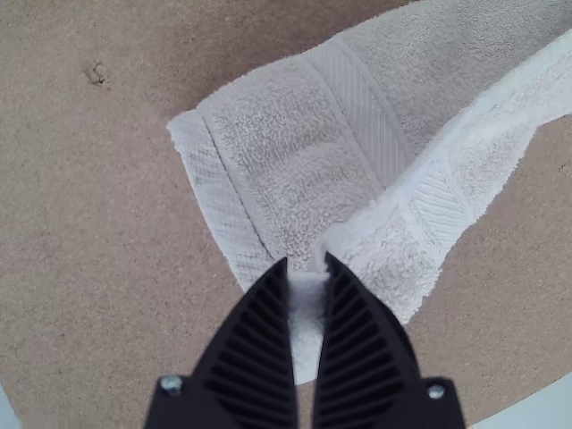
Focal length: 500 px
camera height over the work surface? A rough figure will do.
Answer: 10 inches
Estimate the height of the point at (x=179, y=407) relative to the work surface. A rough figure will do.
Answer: 7 inches
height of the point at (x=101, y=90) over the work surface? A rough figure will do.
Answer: 0 inches
